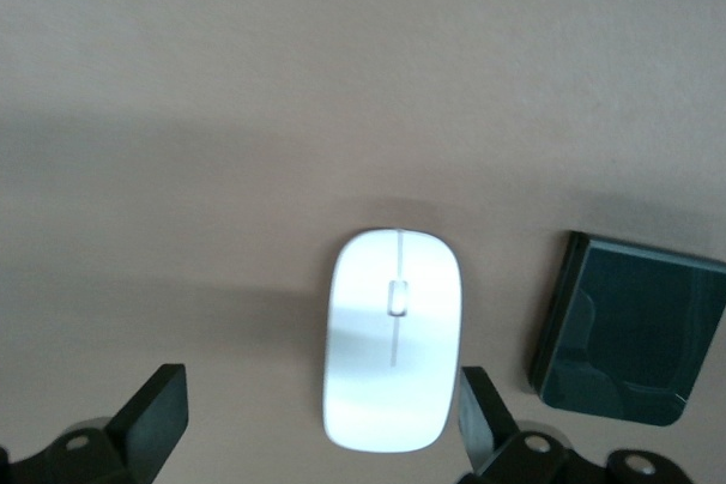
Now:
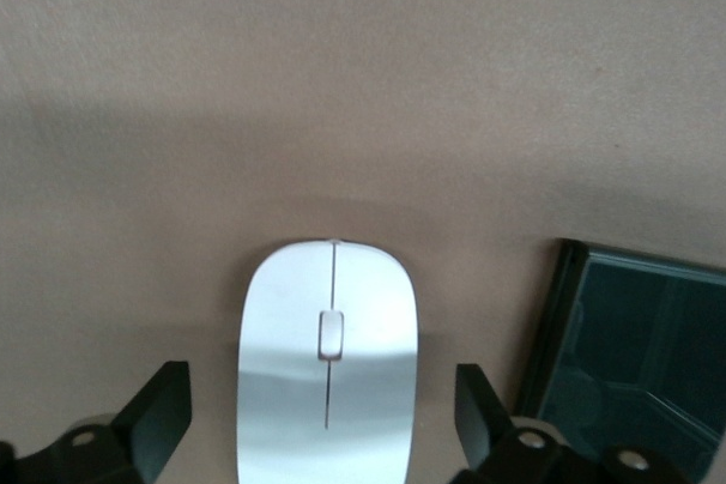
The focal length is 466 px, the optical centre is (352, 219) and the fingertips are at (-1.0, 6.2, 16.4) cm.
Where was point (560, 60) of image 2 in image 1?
[570, 96]
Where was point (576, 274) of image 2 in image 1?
[580, 258]
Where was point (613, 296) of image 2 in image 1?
[608, 274]
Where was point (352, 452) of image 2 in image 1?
[410, 390]
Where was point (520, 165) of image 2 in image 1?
[538, 175]
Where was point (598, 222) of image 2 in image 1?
[598, 218]
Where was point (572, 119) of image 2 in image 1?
[578, 140]
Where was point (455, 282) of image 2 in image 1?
[488, 262]
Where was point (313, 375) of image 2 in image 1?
[383, 329]
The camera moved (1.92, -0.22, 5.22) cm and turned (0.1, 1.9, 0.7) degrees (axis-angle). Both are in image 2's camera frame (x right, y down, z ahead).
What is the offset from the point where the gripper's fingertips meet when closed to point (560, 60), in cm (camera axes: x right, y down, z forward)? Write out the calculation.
Same point in image 1: (570, 96)
Lens distortion: small
Without the rotation = (570, 96) rotated by (-0.1, -1.9, -0.7) degrees = (550, 96)
Shift in y = 96 − 60 = 36 px
Pixels from centre = 96 − 219 = -123 px
Depth = (focal length × move down − pixels from centre × move ahead) / shift = (466 × (-0.22) − (-123) × 5.22) / 36 = (-102.52 − (-642.06)) / 36 = 539.54 / 36 = 15.0 cm
Right of the camera = (x − centre x) × depth / focal length = (560 − 352) × 15.0 / 466 = 6.7 cm
Down from the camera = (y − centre y) × depth / focal length = (60 − 219) × 15.0 / 466 = -5.1 cm
From the fingertips = (right, down, depth) − fingertips = (6.7, -5.1, 15.0) − (-1.0, 6.2, 16.4) = (7.7, -11.3, -1.4) cm
Would the fingertips close on that exact spot? no
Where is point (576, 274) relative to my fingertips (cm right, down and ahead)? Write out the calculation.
Same point in image 1: (580, 258)
Lens distortion: small
Without the rotation = (580, 258) rotated by (-0.1, -1.9, -0.7) degrees = (562, 256)
Shift in y = 256 − 274 = -18 px
Pixels from centre = 256 − 219 = 37 px
Depth = (focal length × move down − pixels from centre × move ahead) / shift = (466 × (-0.22) − 37 × 5.22) / (-18) = (-102.52 − 193.14) / (-18) = -295.66 / (-18) = 16.4 cm
Right of the camera = (x − centre x) × depth / focal length = (576 − 352) × 16.4 / 466 = 7.9 cm
Down from the camera = (y − centre y) × depth / focal length = (274 − 219) × 16.4 / 466 = 1.9 cm
From the fingertips = (right, down, depth) − fingertips = (7.9, 1.9, 16.4) − (-1.0, 6.2, 16.4) = (8.9, -4.3, 0.0) cm
Would the fingertips close on that exact spot? no
